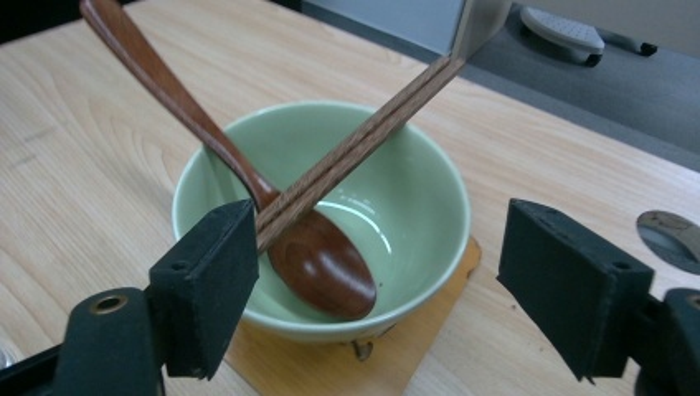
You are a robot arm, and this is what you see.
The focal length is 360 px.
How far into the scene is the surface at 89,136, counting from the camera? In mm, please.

262 mm

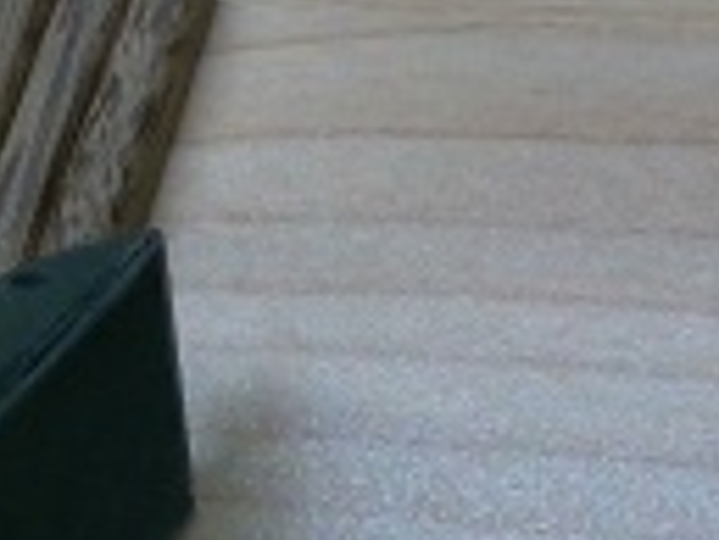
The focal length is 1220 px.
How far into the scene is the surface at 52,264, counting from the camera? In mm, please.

85 mm

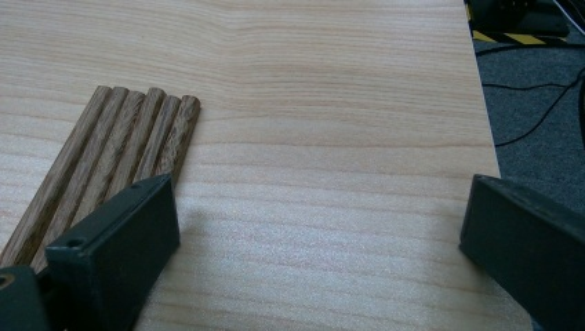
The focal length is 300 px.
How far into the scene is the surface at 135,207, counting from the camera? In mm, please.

67 mm

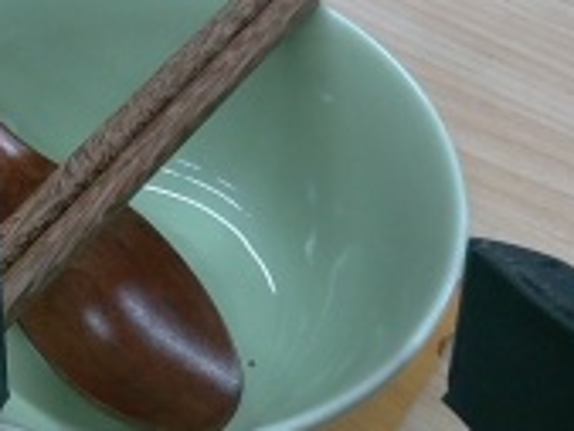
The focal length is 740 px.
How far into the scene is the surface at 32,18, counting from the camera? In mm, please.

165 mm

